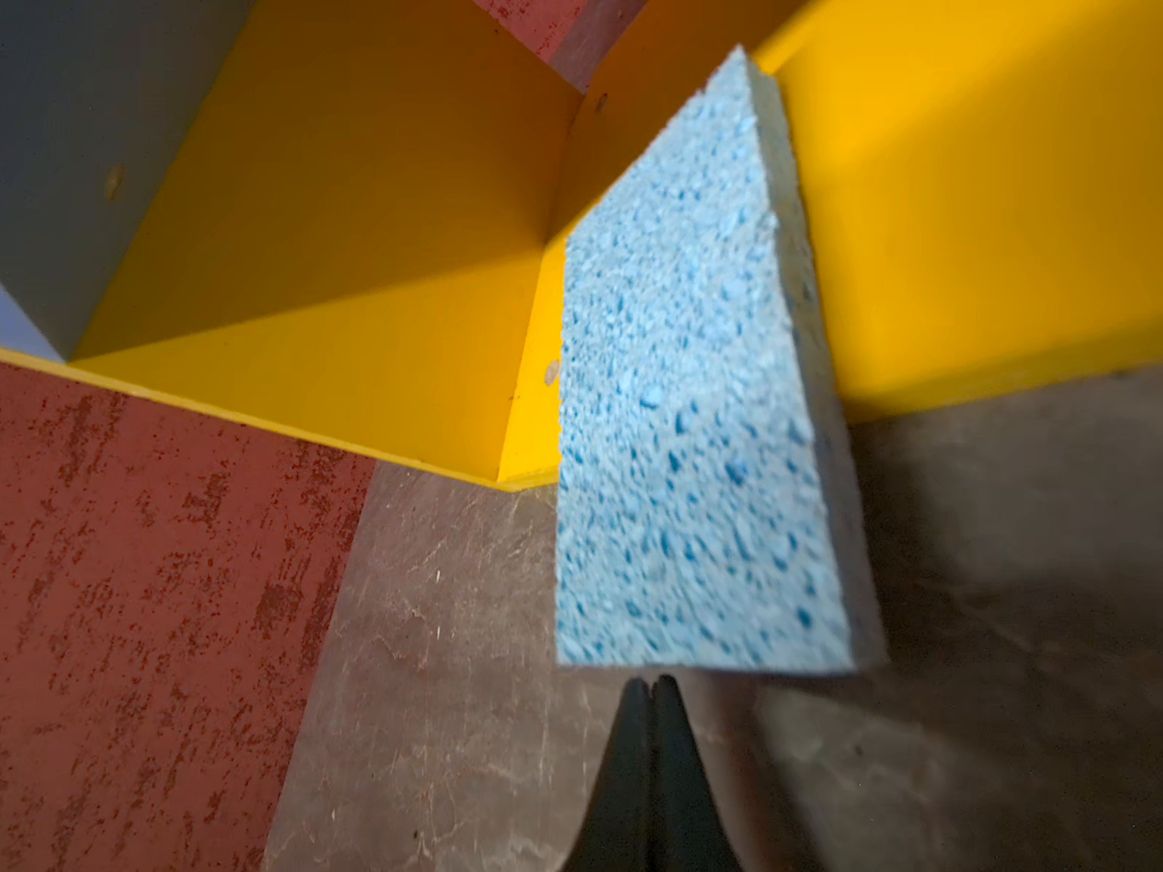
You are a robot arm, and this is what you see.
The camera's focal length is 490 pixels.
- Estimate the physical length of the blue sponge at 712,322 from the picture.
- ~5.1 inches
